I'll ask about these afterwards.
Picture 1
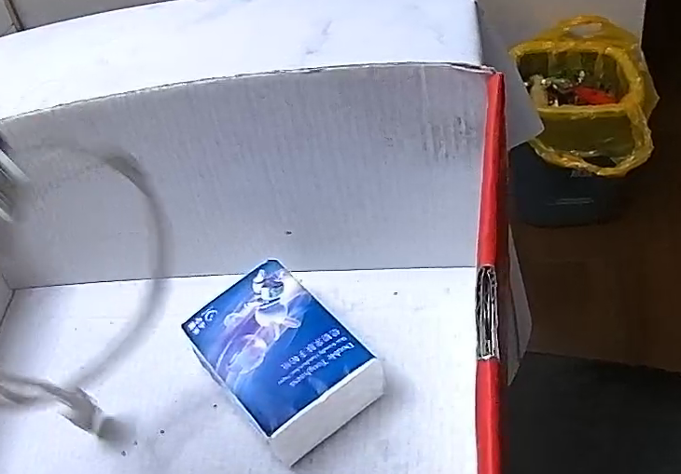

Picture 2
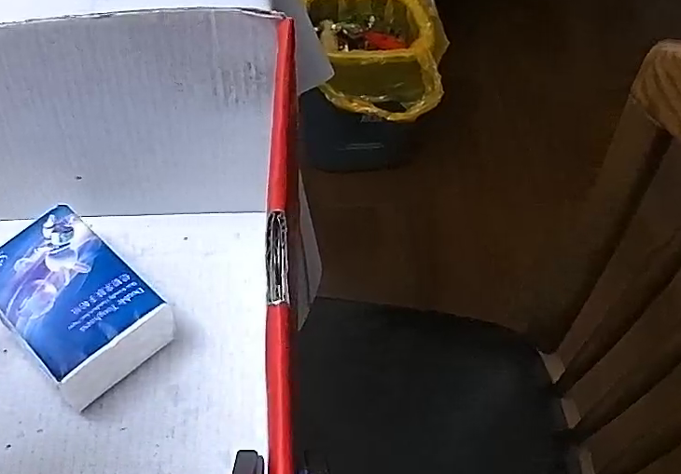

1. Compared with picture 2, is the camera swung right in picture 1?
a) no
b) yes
a
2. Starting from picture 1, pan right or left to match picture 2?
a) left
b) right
b
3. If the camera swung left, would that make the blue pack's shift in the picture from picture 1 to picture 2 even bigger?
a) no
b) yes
a
